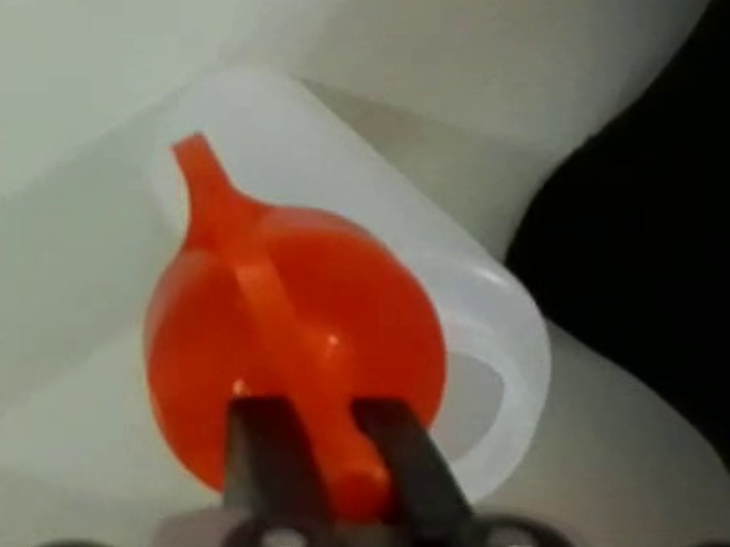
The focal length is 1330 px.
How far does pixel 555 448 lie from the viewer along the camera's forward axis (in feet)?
1.491

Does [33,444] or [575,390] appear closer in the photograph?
[33,444]

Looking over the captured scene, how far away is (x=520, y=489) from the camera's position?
1.498 ft

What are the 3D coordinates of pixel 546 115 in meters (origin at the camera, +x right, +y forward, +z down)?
(0.050, 0.411, -0.046)

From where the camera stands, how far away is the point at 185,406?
189 mm

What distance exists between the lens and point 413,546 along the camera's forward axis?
14.0cm

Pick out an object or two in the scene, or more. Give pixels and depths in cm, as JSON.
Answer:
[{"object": "bottle", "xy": [325, 147], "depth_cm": 30.2}, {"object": "lid", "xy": [220, 323], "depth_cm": 18.3}]

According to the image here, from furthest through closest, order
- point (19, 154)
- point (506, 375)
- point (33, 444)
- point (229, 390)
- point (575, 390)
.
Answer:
point (575, 390) → point (33, 444) → point (19, 154) → point (506, 375) → point (229, 390)

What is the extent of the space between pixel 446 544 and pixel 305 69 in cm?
26.4

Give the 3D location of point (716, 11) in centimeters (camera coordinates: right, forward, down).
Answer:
(8.8, 37.6, -6.7)

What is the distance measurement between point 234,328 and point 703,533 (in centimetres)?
34.1

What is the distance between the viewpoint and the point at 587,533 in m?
0.471

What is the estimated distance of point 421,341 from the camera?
190 millimetres

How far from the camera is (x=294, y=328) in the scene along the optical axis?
17.6 cm

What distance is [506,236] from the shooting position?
42.2cm

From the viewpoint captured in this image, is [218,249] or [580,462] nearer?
[218,249]

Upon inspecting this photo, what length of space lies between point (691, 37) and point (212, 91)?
0.130m
